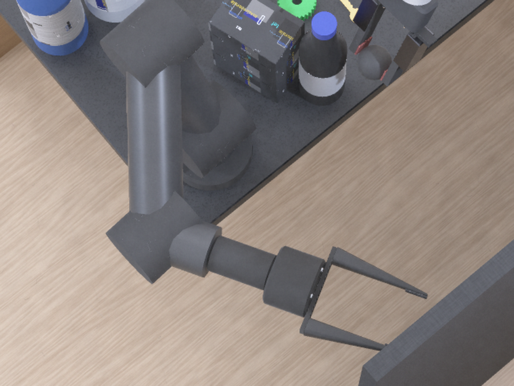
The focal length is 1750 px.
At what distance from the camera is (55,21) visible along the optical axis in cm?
219.2

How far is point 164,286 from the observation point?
10.398 feet

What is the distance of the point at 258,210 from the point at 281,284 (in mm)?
1188

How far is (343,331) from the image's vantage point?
2.013 meters

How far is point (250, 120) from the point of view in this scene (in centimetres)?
215.9

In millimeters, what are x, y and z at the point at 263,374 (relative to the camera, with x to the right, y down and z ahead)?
(12, 324, 3125)

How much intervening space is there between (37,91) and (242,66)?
110.6 centimetres

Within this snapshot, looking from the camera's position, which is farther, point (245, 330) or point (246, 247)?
point (245, 330)

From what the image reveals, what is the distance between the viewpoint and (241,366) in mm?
3130

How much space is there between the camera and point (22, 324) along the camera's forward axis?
3158 mm

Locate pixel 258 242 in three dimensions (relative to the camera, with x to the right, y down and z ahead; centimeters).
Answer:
(0.2, 9.0, 318.6)

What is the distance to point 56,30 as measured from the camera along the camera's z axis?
7.294 ft

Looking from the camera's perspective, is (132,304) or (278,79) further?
(132,304)

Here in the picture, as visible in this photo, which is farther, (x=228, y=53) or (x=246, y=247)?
(x=228, y=53)

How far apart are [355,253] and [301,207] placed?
0.130m

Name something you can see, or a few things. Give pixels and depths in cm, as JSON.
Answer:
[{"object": "ball", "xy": [373, 62], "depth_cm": 210.0}]

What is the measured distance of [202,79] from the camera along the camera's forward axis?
2.100 metres

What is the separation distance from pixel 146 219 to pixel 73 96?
327 mm
